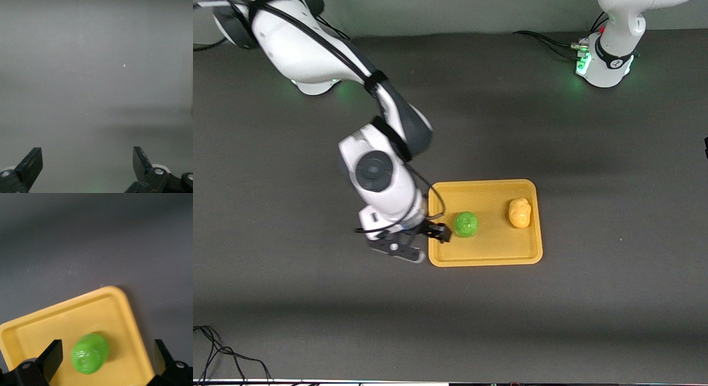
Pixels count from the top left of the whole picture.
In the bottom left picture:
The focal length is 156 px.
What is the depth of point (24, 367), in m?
0.102
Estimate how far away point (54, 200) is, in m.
0.333
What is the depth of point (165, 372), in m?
0.096
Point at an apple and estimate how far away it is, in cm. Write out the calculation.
Pixel: (89, 353)
Edges: (75, 368), (104, 338)
Size in the image = √((104 - 75)² + (368 - 338)²) = 42 px
Real size ≈ 7.9 cm
Distance = focal length · real size / size in the image = 156 · 7.9 / 42 = 29.3 cm
